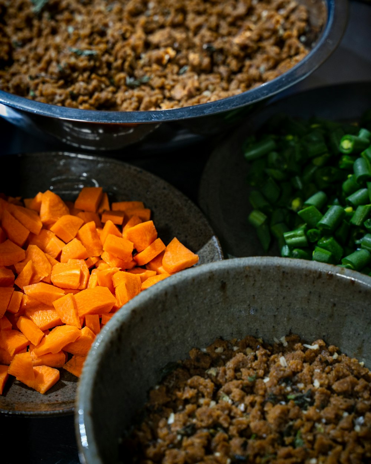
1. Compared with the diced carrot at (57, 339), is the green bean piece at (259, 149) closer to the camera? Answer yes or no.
no
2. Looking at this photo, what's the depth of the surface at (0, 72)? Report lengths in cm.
35.8 cm
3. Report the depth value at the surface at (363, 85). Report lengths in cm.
38.6 cm
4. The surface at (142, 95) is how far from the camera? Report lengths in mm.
346 mm
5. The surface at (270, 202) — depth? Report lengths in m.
0.344 m
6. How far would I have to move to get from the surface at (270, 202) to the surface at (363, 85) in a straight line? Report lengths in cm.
9.6 cm
